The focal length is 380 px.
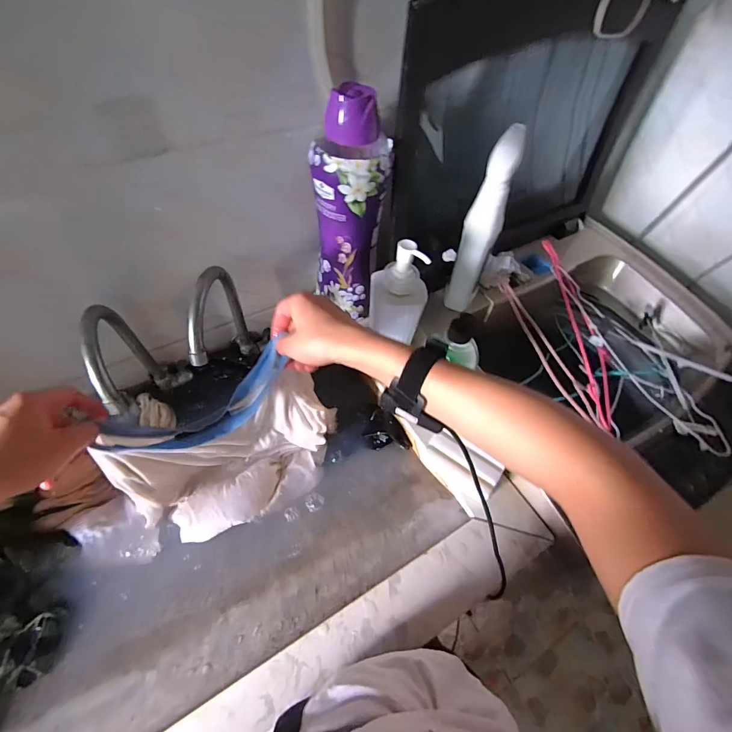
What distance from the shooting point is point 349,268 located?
610 mm

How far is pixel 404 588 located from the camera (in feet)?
1.520

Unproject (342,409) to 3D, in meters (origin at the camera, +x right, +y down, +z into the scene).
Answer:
(-0.043, 0.078, 0.686)

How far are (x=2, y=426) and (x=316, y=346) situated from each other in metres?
0.242

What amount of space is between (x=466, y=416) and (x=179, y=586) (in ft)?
1.527

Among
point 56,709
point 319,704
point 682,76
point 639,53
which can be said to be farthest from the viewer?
point 682,76

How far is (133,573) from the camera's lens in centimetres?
52.1

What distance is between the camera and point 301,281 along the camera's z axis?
0.698m

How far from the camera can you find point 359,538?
54.6 cm

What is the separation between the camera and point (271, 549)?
0.541 meters

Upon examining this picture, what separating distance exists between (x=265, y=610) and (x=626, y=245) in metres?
1.015

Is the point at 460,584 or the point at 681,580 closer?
the point at 681,580

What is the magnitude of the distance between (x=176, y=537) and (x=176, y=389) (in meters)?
0.253

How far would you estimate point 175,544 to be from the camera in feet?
1.785

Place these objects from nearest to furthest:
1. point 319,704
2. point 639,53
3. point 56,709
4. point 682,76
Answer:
point 319,704 → point 56,709 → point 639,53 → point 682,76

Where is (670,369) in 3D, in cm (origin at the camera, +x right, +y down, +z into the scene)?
(51.7, 0.7, 64.9)

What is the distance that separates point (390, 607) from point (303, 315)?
35.6 centimetres

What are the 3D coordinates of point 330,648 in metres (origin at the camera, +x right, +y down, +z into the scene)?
(-0.039, 0.316, 0.428)

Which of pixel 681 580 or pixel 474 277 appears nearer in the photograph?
pixel 681 580

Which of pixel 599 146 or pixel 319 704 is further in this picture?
pixel 599 146

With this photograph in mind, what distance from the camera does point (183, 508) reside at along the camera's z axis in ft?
1.792

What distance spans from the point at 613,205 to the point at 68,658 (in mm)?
1307

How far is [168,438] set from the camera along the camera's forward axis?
0.415 metres
